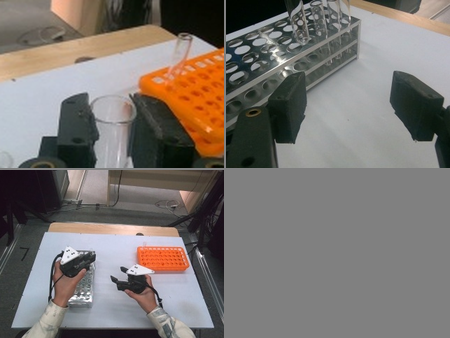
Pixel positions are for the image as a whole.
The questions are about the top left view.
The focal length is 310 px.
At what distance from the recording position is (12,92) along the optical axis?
0.40 meters

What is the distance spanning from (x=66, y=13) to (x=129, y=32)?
165.6 cm

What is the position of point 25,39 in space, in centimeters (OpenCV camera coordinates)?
(-55.8, -28.3, 198.6)

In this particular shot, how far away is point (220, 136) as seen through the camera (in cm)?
33.3

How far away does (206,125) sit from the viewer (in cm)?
33.9

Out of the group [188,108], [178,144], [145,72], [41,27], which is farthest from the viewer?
[41,27]

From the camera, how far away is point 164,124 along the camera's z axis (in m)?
0.09

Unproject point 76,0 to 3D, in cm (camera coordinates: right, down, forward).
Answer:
(-23.4, -53.4, 206.6)

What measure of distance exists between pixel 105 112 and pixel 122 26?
156.7cm

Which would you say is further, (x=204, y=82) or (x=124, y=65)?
(x=124, y=65)

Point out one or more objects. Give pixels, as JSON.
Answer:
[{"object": "clear glass test tube", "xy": [111, 167]}]

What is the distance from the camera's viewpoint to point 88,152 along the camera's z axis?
8.0 cm

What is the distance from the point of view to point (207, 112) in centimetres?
36.0

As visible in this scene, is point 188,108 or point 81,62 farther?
point 81,62

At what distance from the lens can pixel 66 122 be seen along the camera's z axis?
0.09 m

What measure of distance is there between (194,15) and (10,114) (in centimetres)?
120.6

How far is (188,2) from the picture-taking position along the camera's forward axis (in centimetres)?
143.6

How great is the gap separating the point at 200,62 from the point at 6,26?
187.3cm
